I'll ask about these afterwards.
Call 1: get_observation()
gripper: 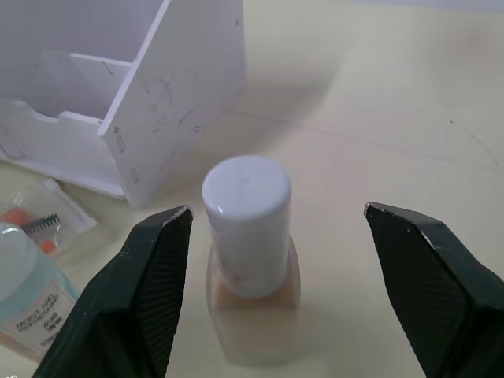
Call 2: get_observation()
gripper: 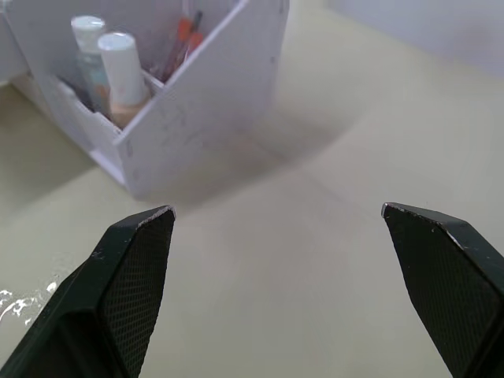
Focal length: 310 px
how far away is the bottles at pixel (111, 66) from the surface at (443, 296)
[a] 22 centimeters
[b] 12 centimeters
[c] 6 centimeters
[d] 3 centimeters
a
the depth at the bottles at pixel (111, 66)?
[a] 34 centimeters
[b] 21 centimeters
b
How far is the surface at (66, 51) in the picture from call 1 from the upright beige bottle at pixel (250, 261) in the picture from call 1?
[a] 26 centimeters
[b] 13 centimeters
a
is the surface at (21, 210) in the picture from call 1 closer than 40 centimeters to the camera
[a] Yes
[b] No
a
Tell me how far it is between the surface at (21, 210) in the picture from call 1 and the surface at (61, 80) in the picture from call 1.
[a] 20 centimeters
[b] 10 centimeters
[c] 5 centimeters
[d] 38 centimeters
b
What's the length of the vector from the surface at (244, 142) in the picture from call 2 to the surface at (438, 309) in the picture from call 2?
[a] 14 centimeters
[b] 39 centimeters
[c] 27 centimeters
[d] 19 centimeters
c
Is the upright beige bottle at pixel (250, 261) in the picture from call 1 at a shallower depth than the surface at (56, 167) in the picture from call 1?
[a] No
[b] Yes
b
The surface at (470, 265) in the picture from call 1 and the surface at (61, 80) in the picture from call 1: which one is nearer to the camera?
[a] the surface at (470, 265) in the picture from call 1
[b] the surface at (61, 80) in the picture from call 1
a
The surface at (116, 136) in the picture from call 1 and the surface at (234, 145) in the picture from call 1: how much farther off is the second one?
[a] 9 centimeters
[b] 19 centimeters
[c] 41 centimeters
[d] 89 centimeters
a
